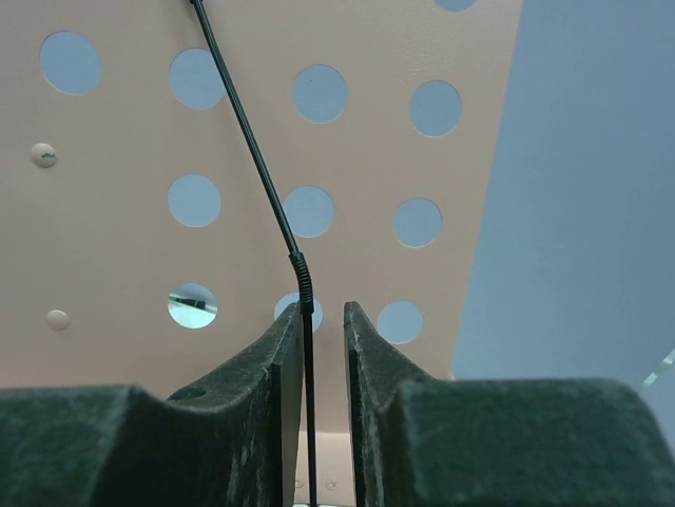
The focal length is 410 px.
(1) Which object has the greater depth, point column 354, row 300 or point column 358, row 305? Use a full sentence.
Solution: Of point column 354, row 300 and point column 358, row 305, the more remote from the camera is point column 354, row 300.
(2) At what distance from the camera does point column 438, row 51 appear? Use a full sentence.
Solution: From the viewpoint of this photo, point column 438, row 51 is 14.5 cm away.
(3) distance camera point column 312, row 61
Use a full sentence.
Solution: The distance from the camera to point column 312, row 61 is 14.4 cm.
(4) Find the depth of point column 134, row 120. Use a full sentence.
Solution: In camera coordinates, point column 134, row 120 has a depth of 14.5 cm.
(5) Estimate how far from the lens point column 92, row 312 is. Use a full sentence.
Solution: The camera sees point column 92, row 312 at a depth of 15.9 cm.
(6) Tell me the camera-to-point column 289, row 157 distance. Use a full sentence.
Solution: Measured from the camera, point column 289, row 157 is 15.2 cm away.
